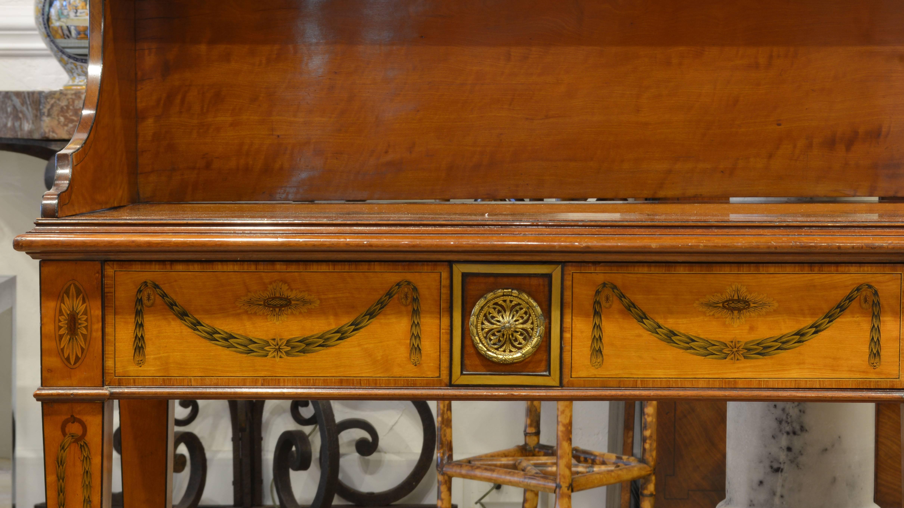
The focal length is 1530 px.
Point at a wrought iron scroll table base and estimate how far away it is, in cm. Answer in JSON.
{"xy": [283, 465], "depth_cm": 337.4}
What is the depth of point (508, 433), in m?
3.48
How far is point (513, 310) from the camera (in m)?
1.93
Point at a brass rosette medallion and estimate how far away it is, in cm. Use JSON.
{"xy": [507, 326], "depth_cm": 192.7}
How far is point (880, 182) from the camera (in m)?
2.39
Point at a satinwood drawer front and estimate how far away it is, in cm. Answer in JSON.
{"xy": [278, 322], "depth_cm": 192.4}
